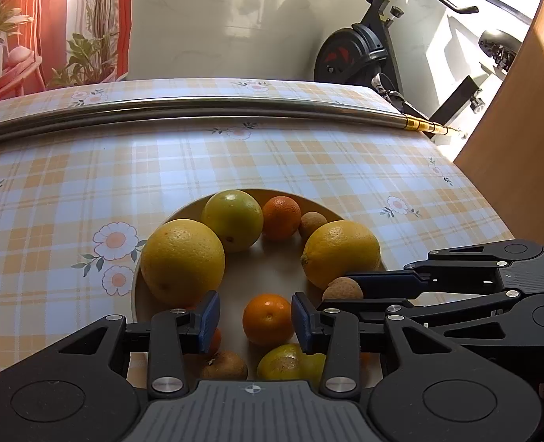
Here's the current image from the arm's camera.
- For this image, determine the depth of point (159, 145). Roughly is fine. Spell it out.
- Three hundred ten millimetres.
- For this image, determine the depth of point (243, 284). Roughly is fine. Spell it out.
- Two hundred eighteen millimetres.
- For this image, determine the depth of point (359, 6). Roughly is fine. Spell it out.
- One thousand two hundred fifty-two millimetres.
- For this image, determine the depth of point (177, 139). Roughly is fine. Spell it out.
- Three hundred twenty-two millimetres.
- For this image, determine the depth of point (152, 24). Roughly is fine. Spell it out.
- One thousand twenty-nine millimetres.
